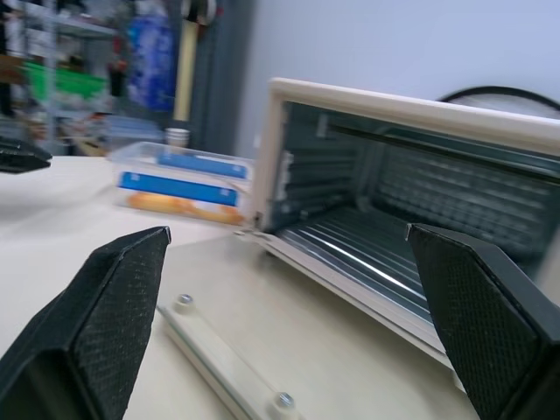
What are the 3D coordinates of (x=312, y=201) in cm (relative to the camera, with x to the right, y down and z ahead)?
(4.5, -1.0, 41.5)

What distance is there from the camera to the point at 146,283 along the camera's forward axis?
0.084 m

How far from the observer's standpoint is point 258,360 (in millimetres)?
234

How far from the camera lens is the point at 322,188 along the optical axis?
16.61 inches

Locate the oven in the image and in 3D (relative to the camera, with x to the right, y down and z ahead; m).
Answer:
[394,200], at (0.167, -0.013, 0.484)

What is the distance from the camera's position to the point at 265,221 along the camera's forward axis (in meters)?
0.365

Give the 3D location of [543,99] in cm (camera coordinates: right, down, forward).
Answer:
(49.2, -20.3, 62.3)

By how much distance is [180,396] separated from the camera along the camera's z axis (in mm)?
205

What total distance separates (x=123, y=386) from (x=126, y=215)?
1.369ft

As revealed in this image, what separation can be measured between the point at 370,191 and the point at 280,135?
0.690 ft

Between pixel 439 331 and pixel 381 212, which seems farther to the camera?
pixel 381 212

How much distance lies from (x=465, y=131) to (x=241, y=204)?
10.98 inches

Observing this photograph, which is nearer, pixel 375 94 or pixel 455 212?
pixel 375 94

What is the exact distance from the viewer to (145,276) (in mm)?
83

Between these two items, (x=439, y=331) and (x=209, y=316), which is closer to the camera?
(x=439, y=331)

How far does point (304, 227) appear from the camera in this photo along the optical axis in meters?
0.393

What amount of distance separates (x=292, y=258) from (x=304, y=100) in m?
0.147

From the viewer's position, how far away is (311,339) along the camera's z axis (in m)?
0.263
